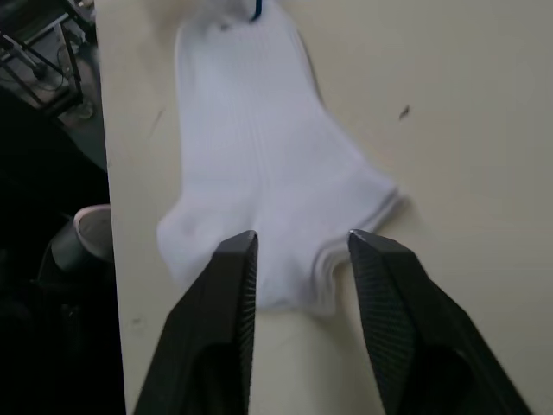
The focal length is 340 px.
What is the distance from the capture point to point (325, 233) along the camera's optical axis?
0.13 m

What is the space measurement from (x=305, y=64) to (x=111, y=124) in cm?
15.1

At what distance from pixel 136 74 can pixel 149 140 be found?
7.8 centimetres

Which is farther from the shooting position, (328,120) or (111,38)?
(111,38)

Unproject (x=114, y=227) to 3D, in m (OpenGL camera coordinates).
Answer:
(-0.095, -0.013, -0.200)

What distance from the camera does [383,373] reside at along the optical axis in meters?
0.07

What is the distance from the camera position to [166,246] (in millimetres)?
167

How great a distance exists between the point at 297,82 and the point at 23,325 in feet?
0.85

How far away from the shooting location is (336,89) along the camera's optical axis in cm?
18.9

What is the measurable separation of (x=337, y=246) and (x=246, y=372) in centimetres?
6.8

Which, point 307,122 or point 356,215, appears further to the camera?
point 307,122

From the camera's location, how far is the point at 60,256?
1.130 ft

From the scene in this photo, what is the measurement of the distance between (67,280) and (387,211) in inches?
13.13

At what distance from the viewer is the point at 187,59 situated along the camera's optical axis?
0.780 feet

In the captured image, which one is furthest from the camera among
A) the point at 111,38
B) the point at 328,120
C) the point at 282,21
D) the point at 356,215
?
the point at 111,38

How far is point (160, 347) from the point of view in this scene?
5.9cm

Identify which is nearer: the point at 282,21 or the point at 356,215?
the point at 356,215

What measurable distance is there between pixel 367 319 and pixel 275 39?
0.19 meters

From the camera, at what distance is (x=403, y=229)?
0.443ft

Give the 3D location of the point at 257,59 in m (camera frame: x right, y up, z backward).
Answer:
(-0.011, 0.093, -0.215)

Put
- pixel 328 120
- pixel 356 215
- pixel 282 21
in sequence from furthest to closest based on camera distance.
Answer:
1. pixel 282 21
2. pixel 328 120
3. pixel 356 215

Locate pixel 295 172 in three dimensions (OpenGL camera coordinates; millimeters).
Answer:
(10, 15, -155)

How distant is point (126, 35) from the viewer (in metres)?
0.30
